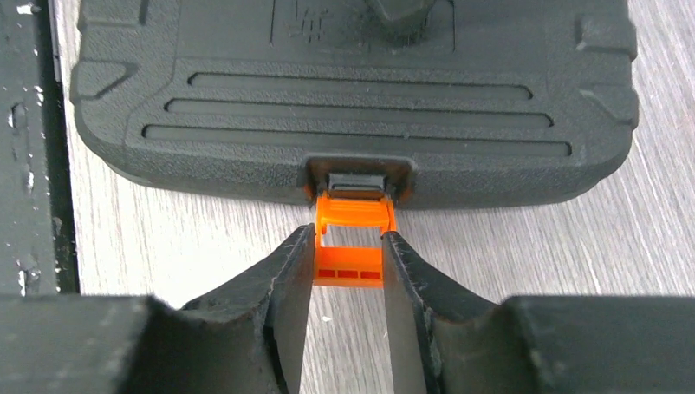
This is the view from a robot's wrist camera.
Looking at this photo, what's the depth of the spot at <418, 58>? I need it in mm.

approximately 157 millimetres

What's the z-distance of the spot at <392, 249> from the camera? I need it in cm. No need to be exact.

approximately 12 centimetres

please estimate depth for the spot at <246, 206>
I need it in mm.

approximately 214 millimetres

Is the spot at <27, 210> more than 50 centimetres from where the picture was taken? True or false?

false

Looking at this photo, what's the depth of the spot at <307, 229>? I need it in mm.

approximately 141 millimetres

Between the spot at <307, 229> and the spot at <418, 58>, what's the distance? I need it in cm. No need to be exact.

approximately 9 centimetres

